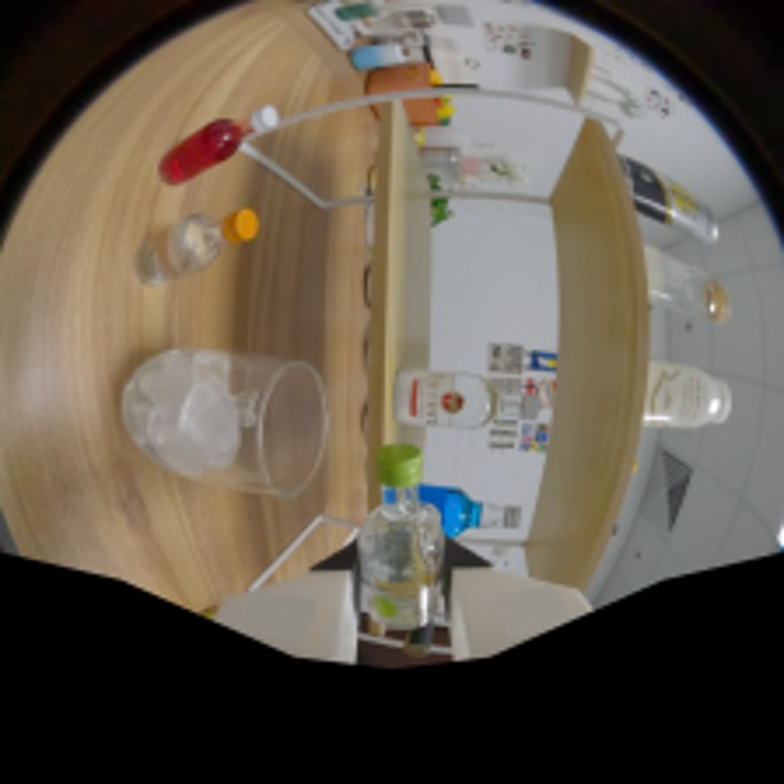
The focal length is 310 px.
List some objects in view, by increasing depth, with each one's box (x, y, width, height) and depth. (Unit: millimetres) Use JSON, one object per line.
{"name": "glass bottle with gold cap", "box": [136, 210, 123, 77], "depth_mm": 125}
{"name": "wooden shelf", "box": [525, 119, 123, 469], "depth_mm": 180}
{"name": "clear bottle with white label", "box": [392, 368, 130, 62], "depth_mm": 194}
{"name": "wooden shelf", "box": [368, 102, 62, 406], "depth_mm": 203}
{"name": "blue bottle", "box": [420, 483, 63, 56], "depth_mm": 205}
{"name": "green plant", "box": [427, 175, 28, 53], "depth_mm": 1197}

